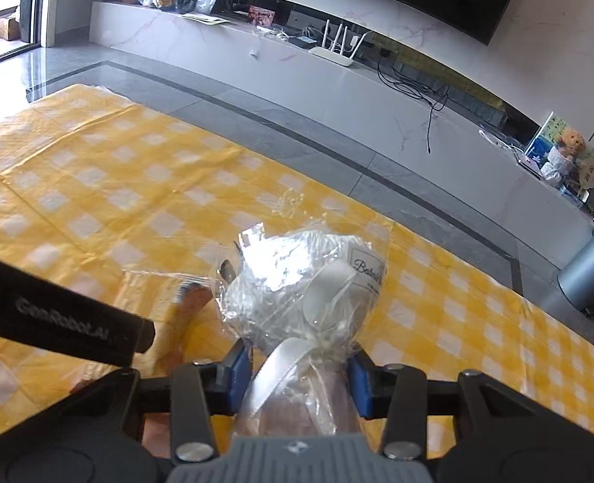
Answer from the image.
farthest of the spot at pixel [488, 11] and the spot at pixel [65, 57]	the spot at pixel [65, 57]
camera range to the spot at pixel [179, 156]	0.43 m
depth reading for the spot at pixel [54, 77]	1.41 m
